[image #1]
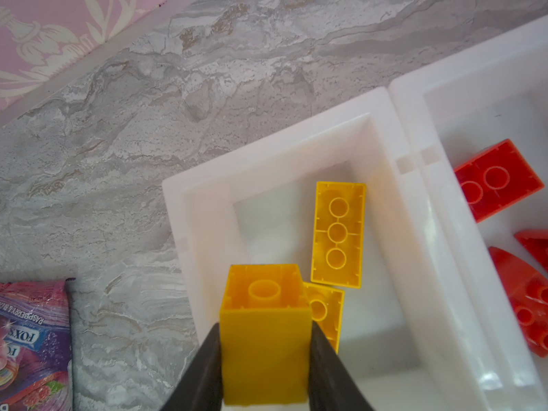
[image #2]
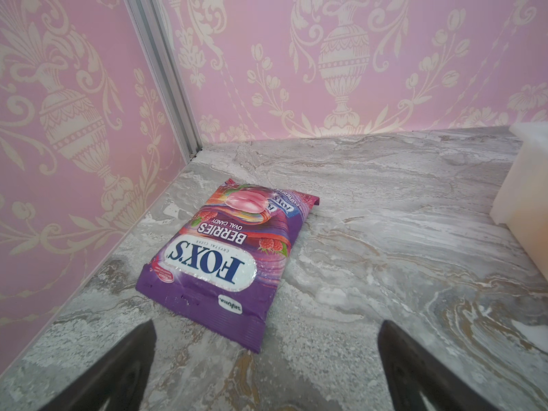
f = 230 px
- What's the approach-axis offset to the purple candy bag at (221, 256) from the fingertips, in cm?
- About 10.1 centimeters.
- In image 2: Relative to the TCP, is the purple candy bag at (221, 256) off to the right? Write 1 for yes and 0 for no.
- 0
